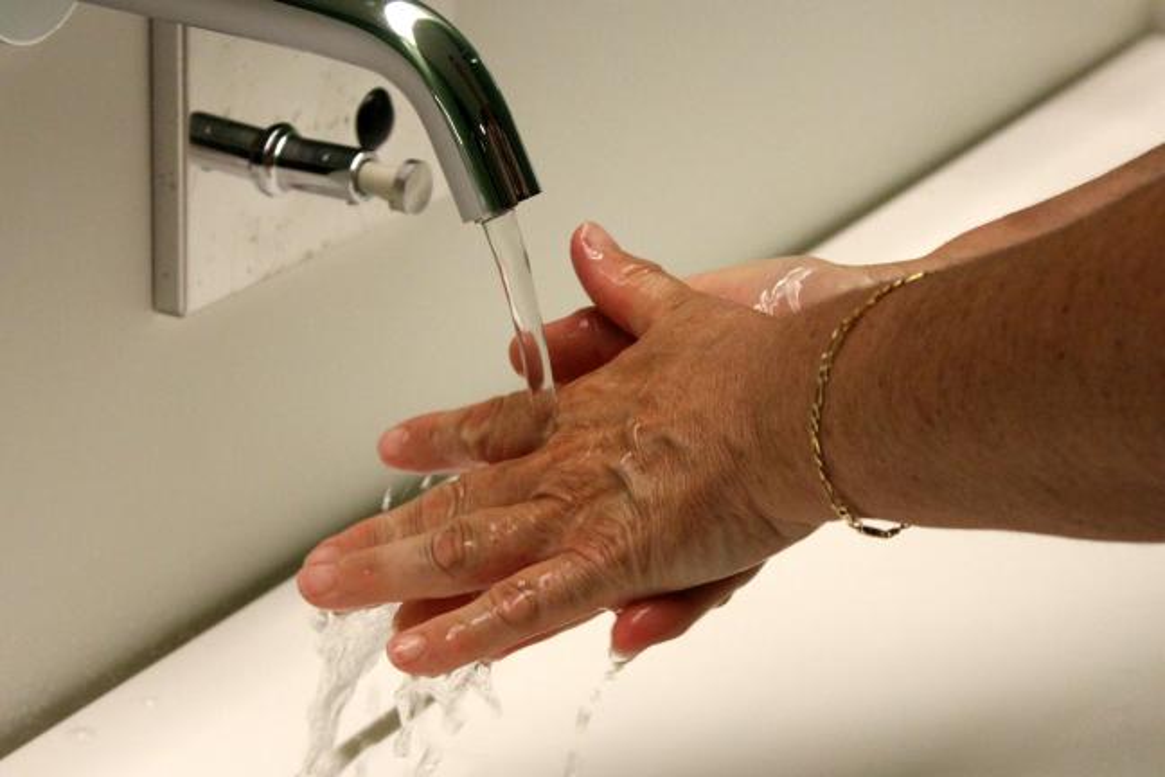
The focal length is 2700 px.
depth difference (point [245, 526] farther than the gold chain bracelet at [820, 409]) ... 17.6 cm
point [1043, 324]–the gold chain bracelet at [820, 409] distance ... 8.7 cm
viewer distance to point [473, 509] ... 84.4 cm
point [822, 581] z distance from camera ... 95.8 cm
point [1043, 324] distance from lens ... 69.1 cm
straight-line distance point [822, 581] to point [473, 509] ... 16.8 cm
